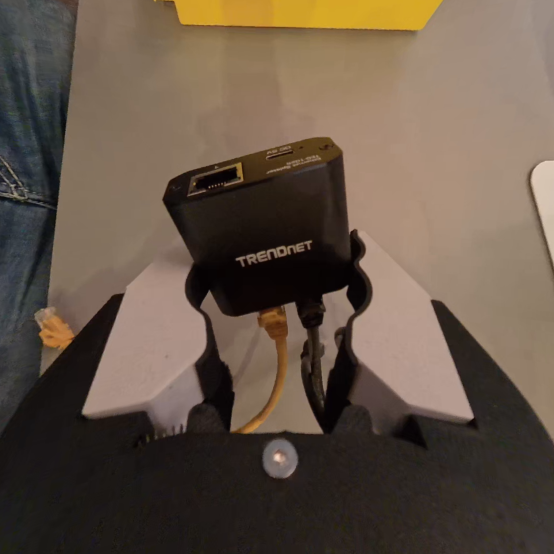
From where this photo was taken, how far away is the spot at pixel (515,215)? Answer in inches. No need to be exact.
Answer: The camera is 12 in from the spot at pixel (515,215).
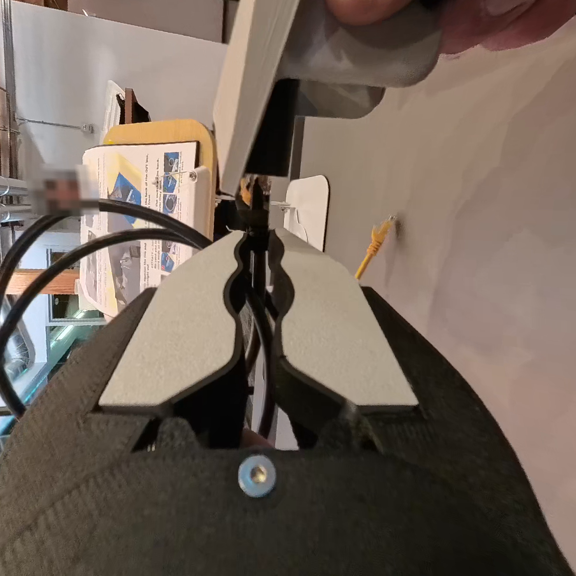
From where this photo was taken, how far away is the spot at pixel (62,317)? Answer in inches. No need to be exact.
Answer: The camera is 161 in from the spot at pixel (62,317).
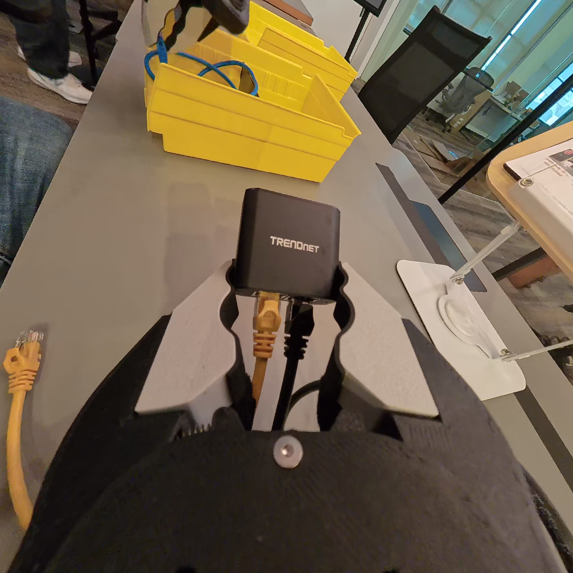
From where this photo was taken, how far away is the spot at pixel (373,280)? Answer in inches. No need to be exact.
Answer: The camera is 14 in from the spot at pixel (373,280).
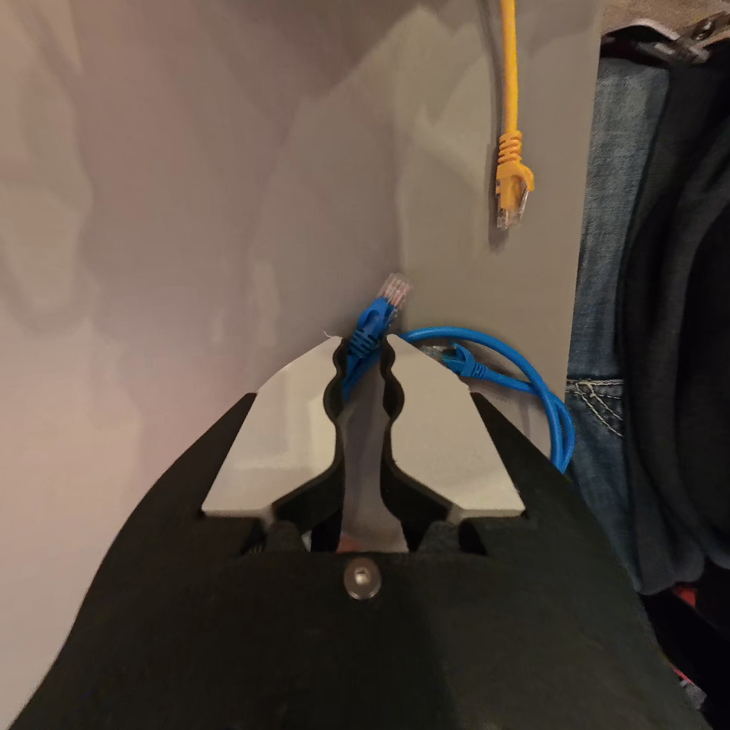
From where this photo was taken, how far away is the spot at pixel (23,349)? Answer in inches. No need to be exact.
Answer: The camera is 4 in from the spot at pixel (23,349).
